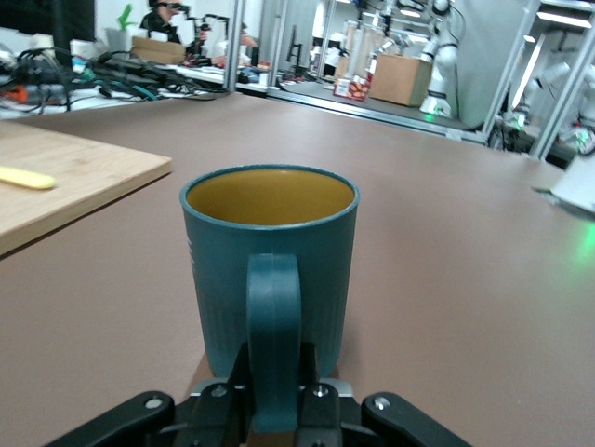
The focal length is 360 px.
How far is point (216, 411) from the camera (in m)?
0.104
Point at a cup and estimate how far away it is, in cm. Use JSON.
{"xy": [271, 227], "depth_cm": 13.2}
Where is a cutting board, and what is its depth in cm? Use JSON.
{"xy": [94, 172], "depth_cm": 36.0}
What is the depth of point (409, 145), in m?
1.027
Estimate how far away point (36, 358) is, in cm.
17.5
